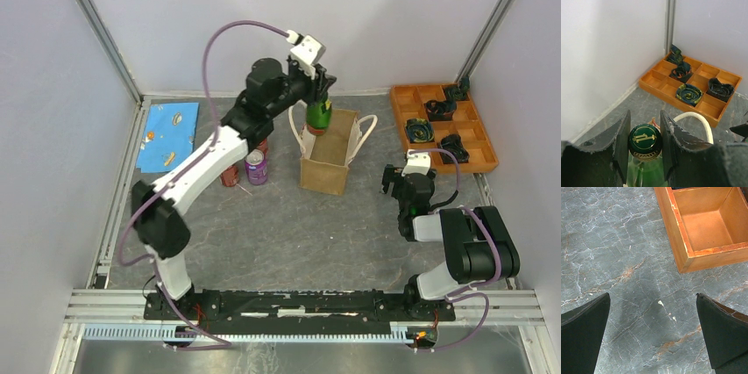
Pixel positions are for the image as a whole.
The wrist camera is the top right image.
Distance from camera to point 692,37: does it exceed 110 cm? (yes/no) no
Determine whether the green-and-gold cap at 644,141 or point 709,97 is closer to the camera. green-and-gold cap at 644,141
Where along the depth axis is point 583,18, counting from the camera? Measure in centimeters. 36.0
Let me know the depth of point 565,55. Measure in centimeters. 36.3
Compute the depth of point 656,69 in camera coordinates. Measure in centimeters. 70.8
